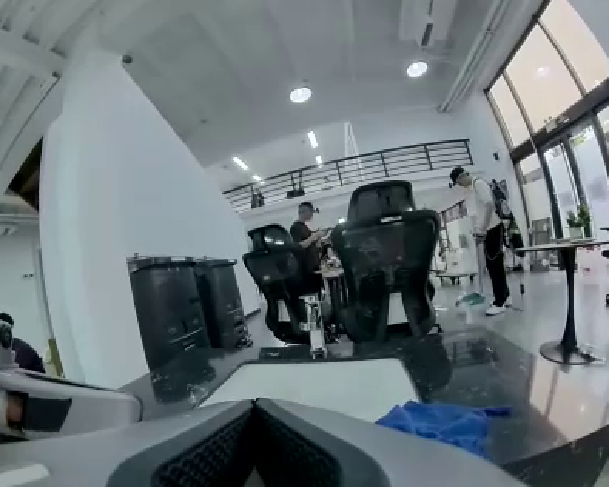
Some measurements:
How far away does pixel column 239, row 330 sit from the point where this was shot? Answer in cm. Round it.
208 centimeters.

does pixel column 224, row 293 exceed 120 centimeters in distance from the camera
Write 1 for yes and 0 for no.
1

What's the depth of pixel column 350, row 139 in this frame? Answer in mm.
6273 millimeters.

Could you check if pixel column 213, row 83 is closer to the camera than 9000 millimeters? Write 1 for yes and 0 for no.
1

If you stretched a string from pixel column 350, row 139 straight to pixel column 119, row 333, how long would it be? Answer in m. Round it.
6.70 meters.

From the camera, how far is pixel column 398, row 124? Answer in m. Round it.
5.90 meters.

